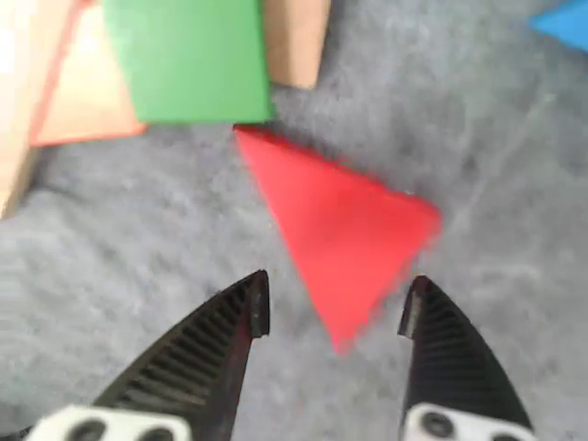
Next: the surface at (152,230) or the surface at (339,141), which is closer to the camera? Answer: The surface at (339,141).
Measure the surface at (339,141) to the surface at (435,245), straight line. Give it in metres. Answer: 0.049 m.
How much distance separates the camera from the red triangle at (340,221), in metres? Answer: 0.133 m.
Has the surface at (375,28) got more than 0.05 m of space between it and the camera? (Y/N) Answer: Y.
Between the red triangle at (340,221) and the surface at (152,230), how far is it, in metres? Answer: 0.068 m.
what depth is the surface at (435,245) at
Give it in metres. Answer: 0.141 m.
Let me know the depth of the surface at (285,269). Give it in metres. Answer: 0.155 m.
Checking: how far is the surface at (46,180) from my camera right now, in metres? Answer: 0.146 m.
